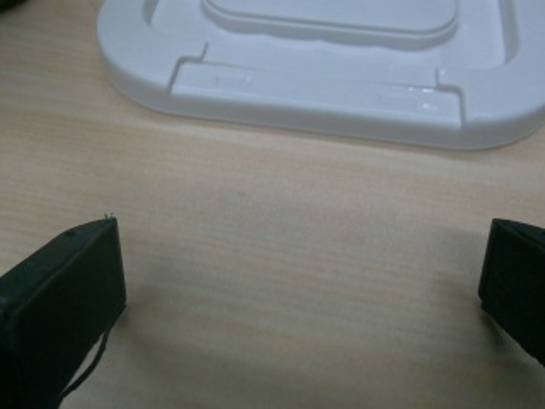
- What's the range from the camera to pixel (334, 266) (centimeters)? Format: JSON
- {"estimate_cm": 10.5}
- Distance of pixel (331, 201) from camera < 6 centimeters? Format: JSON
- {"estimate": false}
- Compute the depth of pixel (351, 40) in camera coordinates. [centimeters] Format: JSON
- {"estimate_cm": 13.7}
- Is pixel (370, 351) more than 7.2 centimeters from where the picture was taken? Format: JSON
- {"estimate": true}
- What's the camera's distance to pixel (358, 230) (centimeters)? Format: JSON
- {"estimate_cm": 11.0}
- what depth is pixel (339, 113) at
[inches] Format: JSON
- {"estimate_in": 4.7}
